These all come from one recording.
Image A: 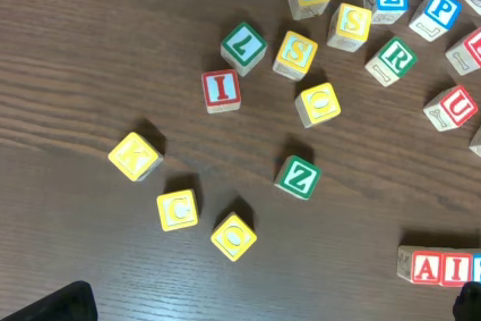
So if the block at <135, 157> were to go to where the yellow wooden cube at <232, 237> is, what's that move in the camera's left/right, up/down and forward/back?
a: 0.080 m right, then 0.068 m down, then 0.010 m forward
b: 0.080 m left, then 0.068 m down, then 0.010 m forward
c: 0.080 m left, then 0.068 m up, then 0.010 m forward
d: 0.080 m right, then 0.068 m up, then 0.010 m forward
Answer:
a
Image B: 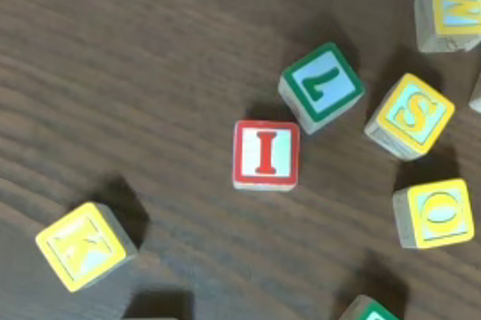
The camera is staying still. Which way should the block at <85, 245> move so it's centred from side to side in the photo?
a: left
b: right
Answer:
b
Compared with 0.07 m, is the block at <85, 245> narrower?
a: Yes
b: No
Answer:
a
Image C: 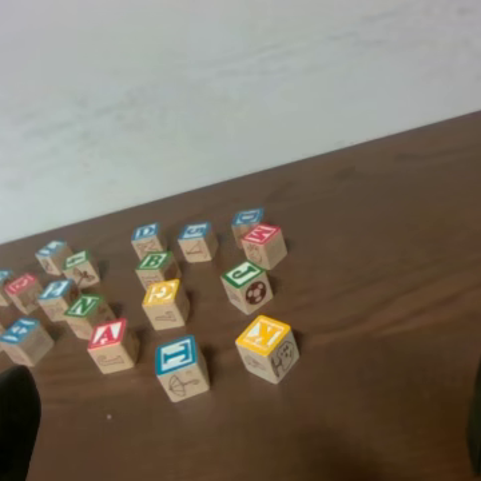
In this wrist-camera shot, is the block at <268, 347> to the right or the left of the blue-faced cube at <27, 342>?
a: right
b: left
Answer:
a
